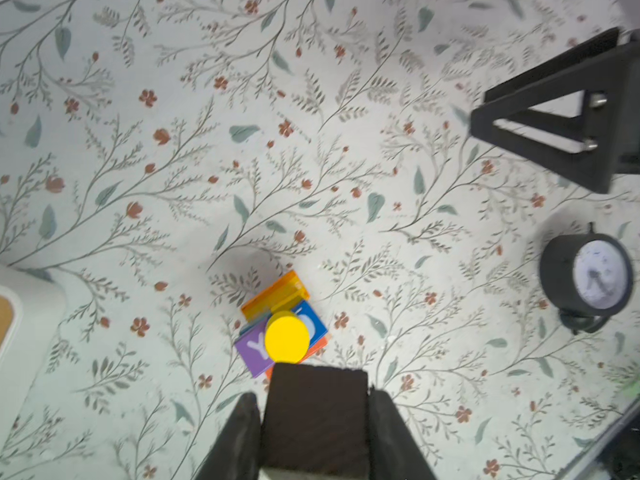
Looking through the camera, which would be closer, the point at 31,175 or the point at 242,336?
the point at 242,336

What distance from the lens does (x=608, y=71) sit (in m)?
0.152

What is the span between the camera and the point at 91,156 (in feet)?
1.028

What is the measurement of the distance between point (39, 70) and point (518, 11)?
0.553 m

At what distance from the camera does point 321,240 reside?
0.350 m

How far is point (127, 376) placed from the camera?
0.310 m

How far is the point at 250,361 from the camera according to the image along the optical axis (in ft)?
0.805

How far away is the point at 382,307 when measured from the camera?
35.7cm

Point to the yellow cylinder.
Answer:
[287,337]

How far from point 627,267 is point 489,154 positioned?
18.9cm

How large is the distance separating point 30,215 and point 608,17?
2.388 feet

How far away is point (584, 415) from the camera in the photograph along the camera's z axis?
39.4 cm

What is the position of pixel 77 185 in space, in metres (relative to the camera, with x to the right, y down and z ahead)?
(-0.234, -0.049, 0.310)

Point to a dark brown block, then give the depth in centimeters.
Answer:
[314,420], 9.3 centimeters

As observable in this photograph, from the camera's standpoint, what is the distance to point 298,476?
0.091 metres

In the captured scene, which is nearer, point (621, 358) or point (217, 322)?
point (217, 322)

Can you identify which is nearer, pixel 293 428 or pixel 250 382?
pixel 293 428

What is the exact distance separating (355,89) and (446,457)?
0.393m

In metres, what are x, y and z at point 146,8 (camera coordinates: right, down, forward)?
(-0.181, -0.226, 0.329)
